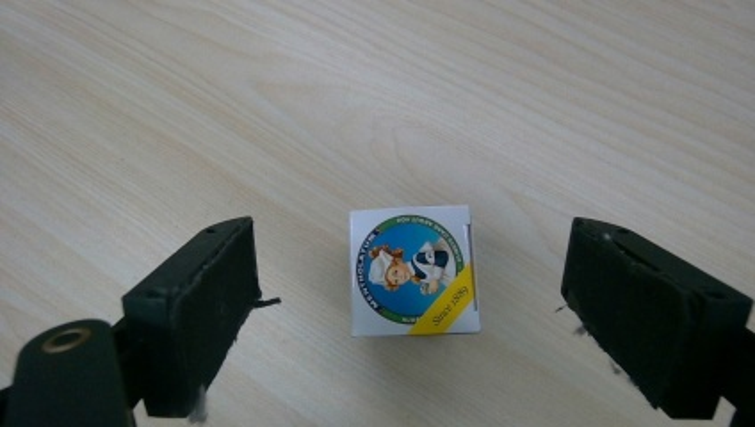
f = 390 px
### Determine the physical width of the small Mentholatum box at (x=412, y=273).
roughly 42 mm

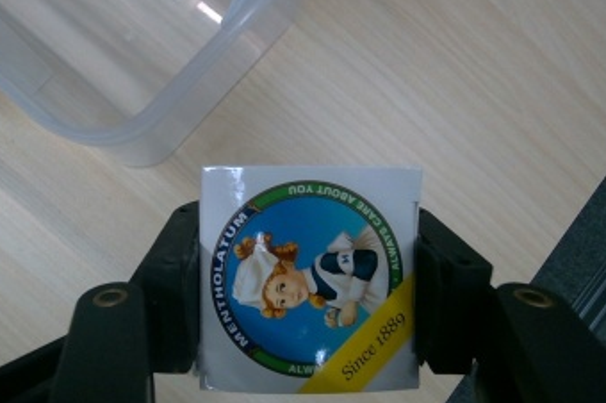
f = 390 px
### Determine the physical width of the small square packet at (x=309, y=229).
roughly 44 mm

